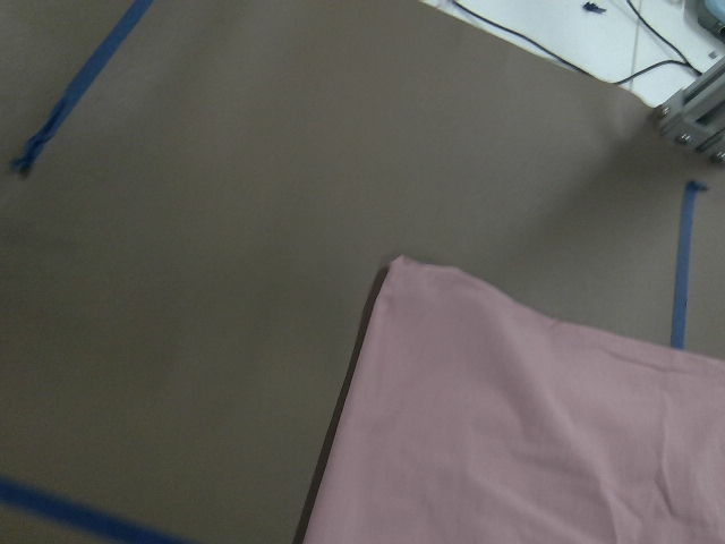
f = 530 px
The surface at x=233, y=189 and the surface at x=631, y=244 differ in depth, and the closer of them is the surface at x=233, y=189.
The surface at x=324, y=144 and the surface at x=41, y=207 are 16.1 cm apart.
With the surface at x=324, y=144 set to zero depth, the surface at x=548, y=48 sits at 23.9 cm.
